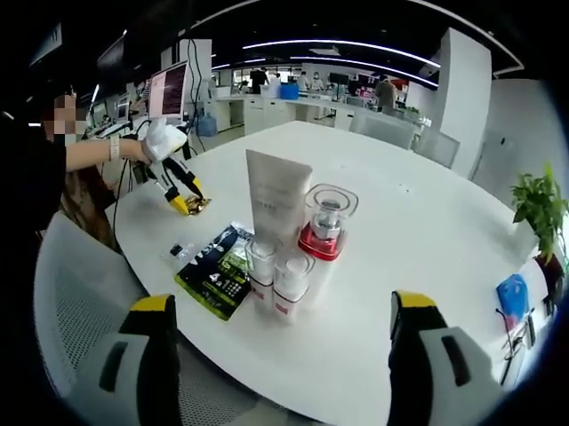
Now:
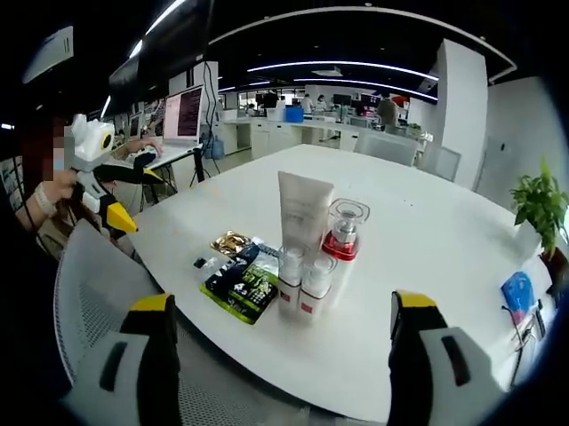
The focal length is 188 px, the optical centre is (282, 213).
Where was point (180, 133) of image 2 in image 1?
[164, 111]
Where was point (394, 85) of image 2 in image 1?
[393, 68]
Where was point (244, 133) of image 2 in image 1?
[237, 110]
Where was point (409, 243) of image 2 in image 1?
[403, 233]
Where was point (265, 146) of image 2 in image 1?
[258, 123]
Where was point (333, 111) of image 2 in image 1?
[329, 90]
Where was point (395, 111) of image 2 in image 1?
[393, 93]
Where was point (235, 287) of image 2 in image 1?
[210, 277]
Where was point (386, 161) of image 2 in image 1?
[382, 143]
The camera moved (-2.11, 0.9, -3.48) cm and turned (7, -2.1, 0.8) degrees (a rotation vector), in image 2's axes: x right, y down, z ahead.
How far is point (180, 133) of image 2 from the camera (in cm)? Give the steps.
In image 1: (164, 111)
Lens distortion: too large to triangulate
Depth by eye ~ 64.5 cm
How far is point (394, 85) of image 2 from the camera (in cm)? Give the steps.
In image 1: (393, 68)
Lens distortion: too large to triangulate
Depth by eye ~ 372.0 cm
